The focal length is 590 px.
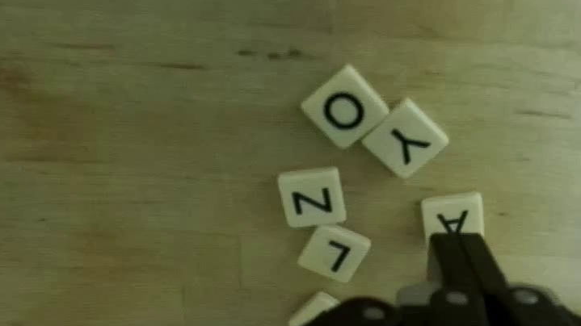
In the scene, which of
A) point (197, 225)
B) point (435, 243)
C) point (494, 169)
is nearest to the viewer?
point (435, 243)

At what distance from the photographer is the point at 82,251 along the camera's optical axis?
0.679 ft

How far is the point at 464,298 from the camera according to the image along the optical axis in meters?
0.12

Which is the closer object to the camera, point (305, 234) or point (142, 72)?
point (142, 72)

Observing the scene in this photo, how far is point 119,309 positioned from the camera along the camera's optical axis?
219 millimetres

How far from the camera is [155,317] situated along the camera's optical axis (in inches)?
8.63

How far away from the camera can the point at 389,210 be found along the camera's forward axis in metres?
0.19

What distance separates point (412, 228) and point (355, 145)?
3.6cm

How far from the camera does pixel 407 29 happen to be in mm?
161

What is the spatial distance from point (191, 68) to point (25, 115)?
0.174 ft

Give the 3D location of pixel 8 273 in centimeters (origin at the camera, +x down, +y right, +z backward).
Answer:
(3.9, -9.8, -21.5)

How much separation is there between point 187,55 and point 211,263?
7.3 centimetres

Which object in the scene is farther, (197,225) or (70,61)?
(197,225)

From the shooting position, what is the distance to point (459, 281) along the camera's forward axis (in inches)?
5.23

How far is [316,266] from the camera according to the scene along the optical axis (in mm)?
196

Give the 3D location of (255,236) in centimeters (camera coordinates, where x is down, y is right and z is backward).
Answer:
(2.5, -1.1, -19.8)

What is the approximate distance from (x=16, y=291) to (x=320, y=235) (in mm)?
113

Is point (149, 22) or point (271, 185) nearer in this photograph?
point (149, 22)

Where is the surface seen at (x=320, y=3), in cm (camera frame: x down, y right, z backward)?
(-4.2, 0.8, -16.0)

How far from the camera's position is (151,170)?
190mm

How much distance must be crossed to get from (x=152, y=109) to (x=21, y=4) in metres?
0.04

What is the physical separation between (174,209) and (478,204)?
0.10 metres

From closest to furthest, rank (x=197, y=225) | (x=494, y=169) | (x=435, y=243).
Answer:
(x=435, y=243)
(x=494, y=169)
(x=197, y=225)
